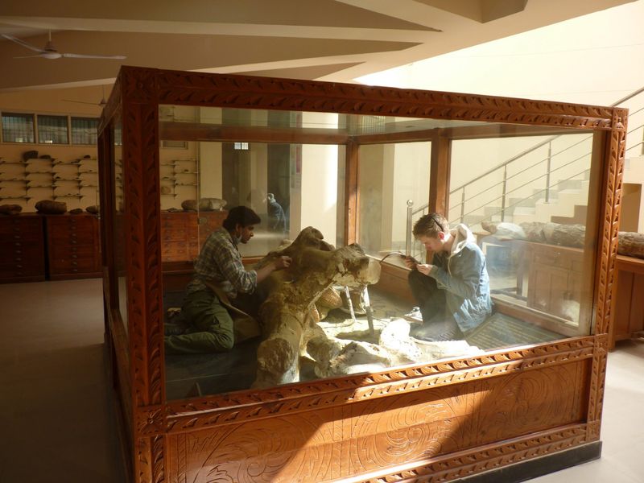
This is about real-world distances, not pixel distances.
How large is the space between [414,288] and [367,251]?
1.08ft

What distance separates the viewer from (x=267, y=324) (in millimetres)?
2547

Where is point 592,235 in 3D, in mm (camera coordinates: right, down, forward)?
(1526, -34, 2998)

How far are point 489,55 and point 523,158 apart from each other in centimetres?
863

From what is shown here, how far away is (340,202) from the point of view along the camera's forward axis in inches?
114

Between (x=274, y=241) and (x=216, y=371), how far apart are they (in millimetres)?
740

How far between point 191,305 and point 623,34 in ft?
30.8

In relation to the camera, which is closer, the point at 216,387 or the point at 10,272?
the point at 216,387

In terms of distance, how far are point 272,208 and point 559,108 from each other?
157 cm

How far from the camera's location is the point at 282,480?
7.89 feet

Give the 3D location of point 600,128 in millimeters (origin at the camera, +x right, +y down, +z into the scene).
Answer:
(1515, -616, 2898)

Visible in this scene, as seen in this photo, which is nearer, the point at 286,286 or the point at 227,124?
the point at 227,124

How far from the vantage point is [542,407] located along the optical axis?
9.87 ft

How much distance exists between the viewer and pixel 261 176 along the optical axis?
2.66 m

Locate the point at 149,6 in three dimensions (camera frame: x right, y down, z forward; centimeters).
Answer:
(-164, -223, 505)

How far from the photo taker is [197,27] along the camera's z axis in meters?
5.38

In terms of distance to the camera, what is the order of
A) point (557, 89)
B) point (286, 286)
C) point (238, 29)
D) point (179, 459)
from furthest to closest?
1. point (557, 89)
2. point (238, 29)
3. point (286, 286)
4. point (179, 459)

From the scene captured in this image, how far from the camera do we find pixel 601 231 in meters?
2.97

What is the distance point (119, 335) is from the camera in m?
3.01

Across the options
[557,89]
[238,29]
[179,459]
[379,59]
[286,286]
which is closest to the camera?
[179,459]

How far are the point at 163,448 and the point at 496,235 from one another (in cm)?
195

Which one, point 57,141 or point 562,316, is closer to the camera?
point 562,316

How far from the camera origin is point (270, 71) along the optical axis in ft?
27.6
